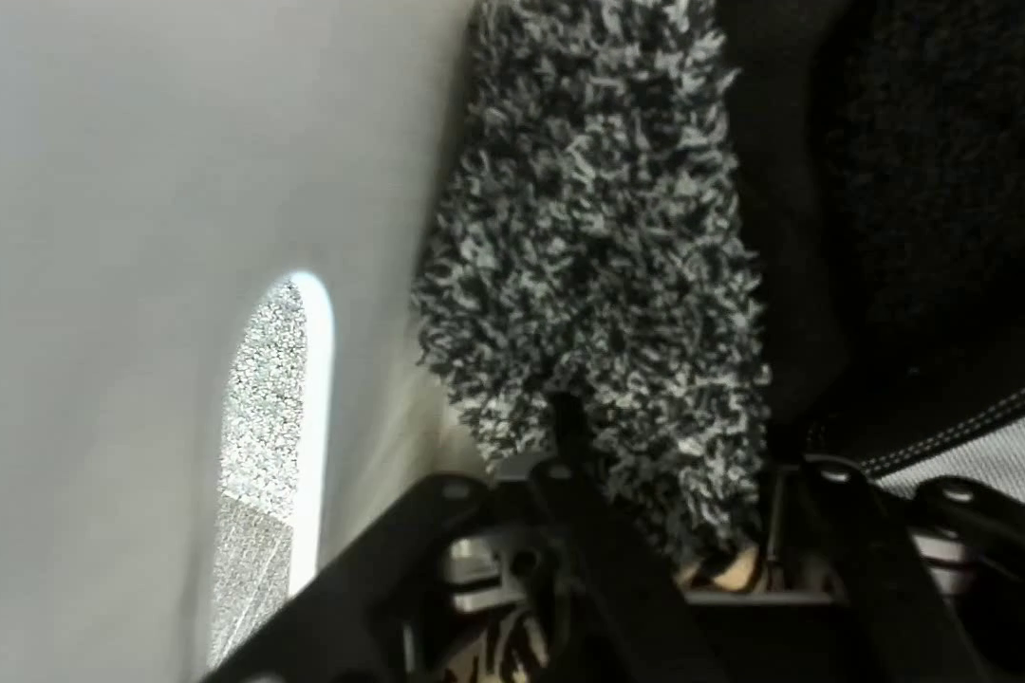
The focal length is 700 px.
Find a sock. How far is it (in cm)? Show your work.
Location: (601, 209)
Edges: (413, 284), (758, 284)
Span in pixels = 758 - 413 = 345 px
True span ~ 6.6 cm
Distance = focal length * true span / span in pixels = 700 * 6.6 / 345 = 13.4 cm
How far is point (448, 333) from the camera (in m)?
0.139
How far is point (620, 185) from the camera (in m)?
0.126
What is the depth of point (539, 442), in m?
0.143
